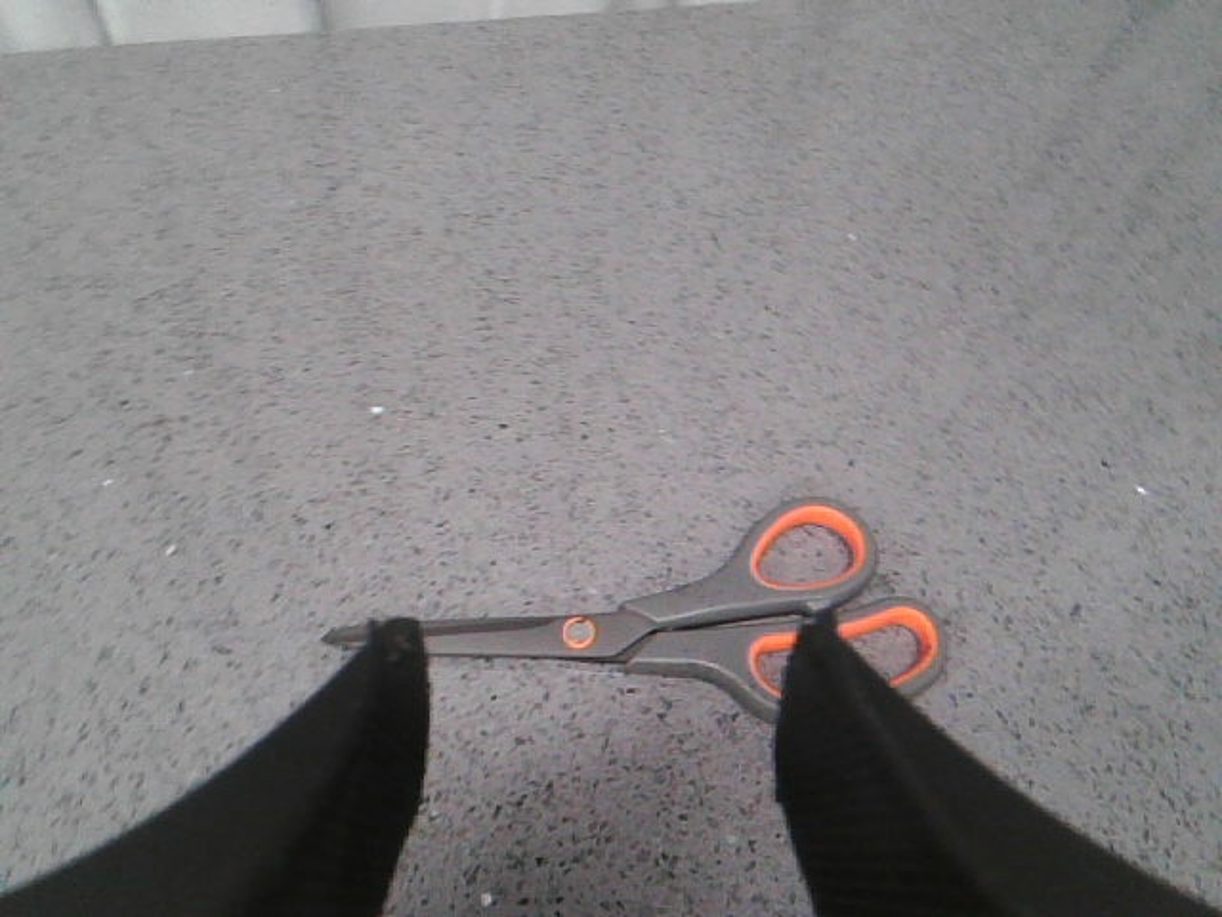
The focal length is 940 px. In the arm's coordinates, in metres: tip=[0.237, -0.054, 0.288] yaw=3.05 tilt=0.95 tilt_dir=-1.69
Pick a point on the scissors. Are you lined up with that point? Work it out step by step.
Scissors: at (659, 623)
Going straight down, the gripper lands at: (552, 898)
Error right in the image ≈ 0.030 m
Error up in the image ≈ 0.080 m
Image right, in the arm's axes = (cos(yaw), sin(yaw)) = (cos(3.05), sin(3.05)) = (-0.996, 0.091)
Image up, in the arm's axes = (-sin(yaw), cos(yaw)) = (-0.091, -0.996)
Move = error right × image right + error up × image up = 0.030 × (-0.996, 0.091) + 0.080 × (-0.091, -0.996) = (-0.037, -0.077) m
New position = tip + move = (0.237, -0.054) + (-0.037, -0.077) = (0.200, -0.131) m
Length of the move = √((-0.037)² + (-0.077)²) = 0.085 m
Lined up (within 0.02 m)? 0.085 ≥ 0.02, so no
